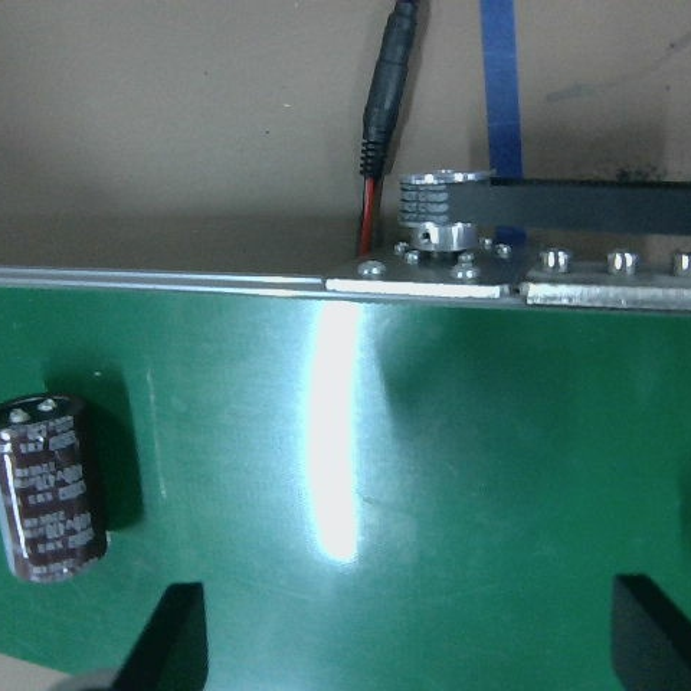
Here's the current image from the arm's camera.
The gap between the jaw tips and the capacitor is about 0.114 metres.
